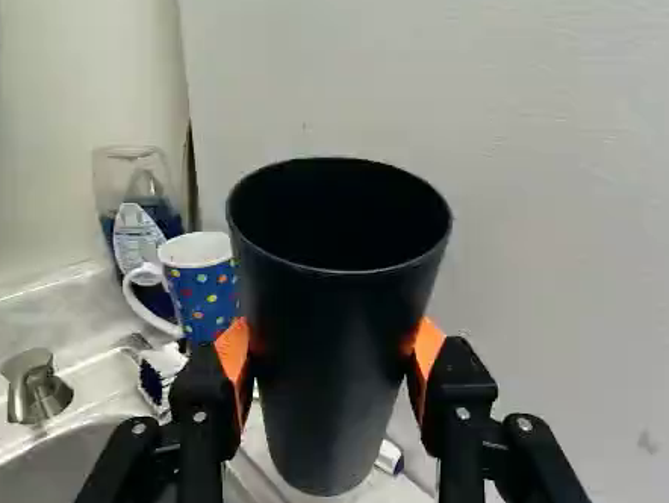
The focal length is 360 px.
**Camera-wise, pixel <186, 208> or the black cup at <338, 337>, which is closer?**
the black cup at <338, 337>

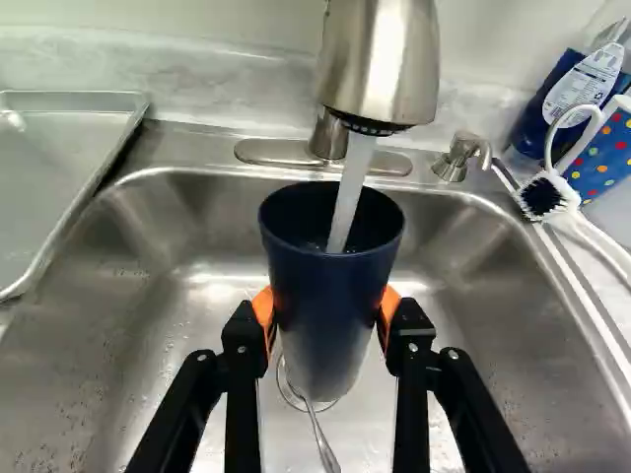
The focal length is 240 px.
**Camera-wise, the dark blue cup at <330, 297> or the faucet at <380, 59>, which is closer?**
the faucet

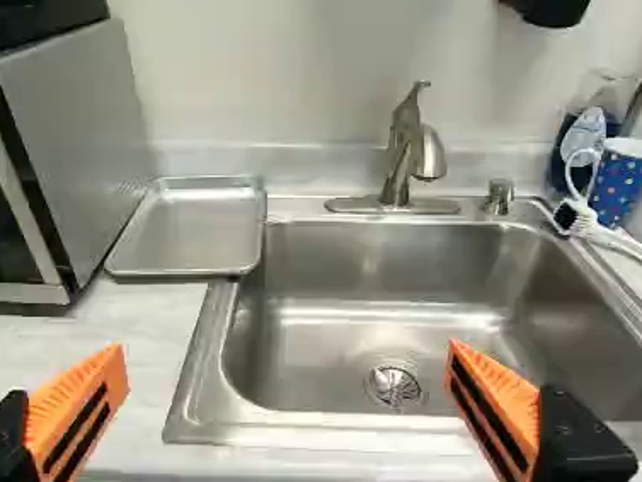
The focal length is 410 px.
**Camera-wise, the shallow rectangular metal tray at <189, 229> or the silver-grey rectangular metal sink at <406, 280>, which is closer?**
the shallow rectangular metal tray

